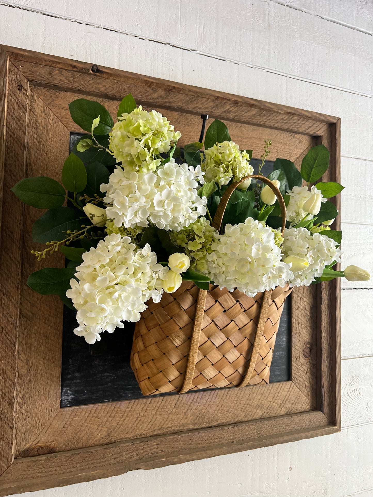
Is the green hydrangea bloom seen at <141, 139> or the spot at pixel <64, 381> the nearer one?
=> The green hydrangea bloom seen at <141, 139>.
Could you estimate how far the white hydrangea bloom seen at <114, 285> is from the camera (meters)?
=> 0.831 meters.
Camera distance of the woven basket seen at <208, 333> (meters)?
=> 0.988 meters.
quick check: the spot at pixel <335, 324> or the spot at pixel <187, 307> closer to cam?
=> The spot at pixel <187, 307>.
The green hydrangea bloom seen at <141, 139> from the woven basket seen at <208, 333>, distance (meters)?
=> 0.397 meters.
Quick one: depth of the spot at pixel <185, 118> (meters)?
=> 1.253 meters.
